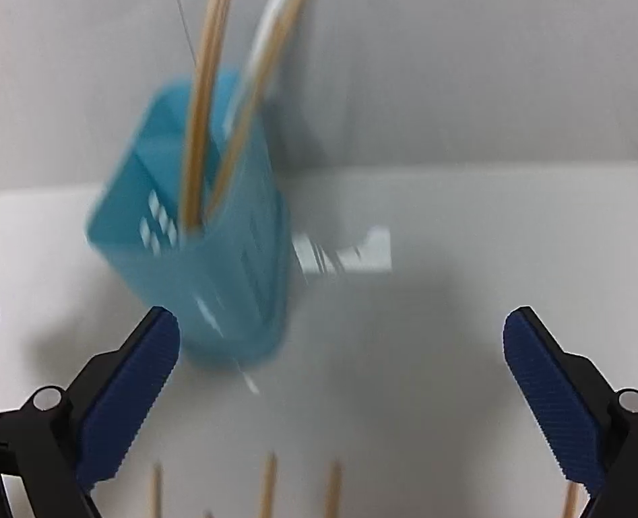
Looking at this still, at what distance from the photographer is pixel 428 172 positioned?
36.4 centimetres

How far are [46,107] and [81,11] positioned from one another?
124 millimetres

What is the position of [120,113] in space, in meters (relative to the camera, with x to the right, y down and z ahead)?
(-0.187, -0.129, 0.338)

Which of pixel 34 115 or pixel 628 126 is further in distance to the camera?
pixel 34 115

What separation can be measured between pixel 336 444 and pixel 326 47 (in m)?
0.273

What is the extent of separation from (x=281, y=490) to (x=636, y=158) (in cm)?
43.2

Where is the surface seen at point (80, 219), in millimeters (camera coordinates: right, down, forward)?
(-258, -34, 394)

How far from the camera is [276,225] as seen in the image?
0.318m

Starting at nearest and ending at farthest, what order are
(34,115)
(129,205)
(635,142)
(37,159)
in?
(129,205) → (635,142) → (34,115) → (37,159)

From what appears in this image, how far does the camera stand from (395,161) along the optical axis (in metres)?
0.361

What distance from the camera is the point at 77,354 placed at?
0.296 metres

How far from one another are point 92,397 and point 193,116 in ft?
0.586

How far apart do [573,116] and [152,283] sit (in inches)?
13.77

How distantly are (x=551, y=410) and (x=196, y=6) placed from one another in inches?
12.37

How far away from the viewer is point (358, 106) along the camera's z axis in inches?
12.48

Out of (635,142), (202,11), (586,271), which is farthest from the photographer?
(635,142)

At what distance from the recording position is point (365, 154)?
35.7 centimetres

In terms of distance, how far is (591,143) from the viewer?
0.318 meters

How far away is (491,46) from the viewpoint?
0.851ft

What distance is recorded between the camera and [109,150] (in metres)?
0.374

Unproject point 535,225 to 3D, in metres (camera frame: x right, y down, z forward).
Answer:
(0.181, -0.023, 0.313)

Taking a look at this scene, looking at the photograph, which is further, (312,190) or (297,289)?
(312,190)
